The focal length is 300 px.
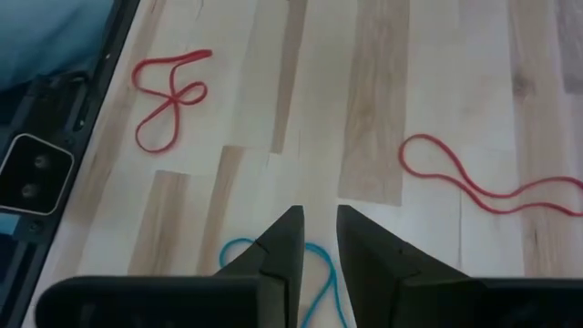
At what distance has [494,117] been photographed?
0.769 feet

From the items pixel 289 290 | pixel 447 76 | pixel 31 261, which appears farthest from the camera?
pixel 447 76

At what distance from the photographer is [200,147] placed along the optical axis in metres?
0.218

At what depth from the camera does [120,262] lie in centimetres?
19.5

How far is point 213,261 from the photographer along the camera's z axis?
19.7 centimetres

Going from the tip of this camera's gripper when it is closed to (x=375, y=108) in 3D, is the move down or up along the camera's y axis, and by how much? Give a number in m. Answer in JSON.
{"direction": "up", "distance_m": 0.063}

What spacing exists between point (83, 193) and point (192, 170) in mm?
77

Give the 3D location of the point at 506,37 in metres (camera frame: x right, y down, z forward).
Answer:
(0.187, -0.112, 0.256)

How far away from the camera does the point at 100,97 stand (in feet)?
0.743

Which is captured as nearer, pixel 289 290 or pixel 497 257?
pixel 289 290

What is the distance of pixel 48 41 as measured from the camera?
45.9 centimetres

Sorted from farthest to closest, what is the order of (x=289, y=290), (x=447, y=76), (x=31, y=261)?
1. (x=447, y=76)
2. (x=31, y=261)
3. (x=289, y=290)

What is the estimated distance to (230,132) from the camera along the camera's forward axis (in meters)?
0.222

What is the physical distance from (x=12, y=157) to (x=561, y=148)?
0.372 metres

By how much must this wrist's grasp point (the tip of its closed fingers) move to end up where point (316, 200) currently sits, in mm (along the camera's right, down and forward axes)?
(6, 6, 102)

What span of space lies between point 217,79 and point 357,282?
19.8 centimetres

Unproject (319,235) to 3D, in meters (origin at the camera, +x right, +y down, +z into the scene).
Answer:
(0.018, 0.048, 0.204)

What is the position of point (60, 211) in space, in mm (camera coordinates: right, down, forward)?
(-159, 31, 200)

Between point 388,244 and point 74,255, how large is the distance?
0.694 ft

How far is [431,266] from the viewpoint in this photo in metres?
0.063

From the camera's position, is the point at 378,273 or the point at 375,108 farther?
the point at 375,108

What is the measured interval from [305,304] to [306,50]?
0.634 ft

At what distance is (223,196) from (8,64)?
0.568 meters

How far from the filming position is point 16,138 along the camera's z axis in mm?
164

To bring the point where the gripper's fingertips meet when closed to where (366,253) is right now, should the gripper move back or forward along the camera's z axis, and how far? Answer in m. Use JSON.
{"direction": "back", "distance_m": 0.034}

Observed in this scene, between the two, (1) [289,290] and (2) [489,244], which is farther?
(2) [489,244]

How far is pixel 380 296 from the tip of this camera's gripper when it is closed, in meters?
0.044
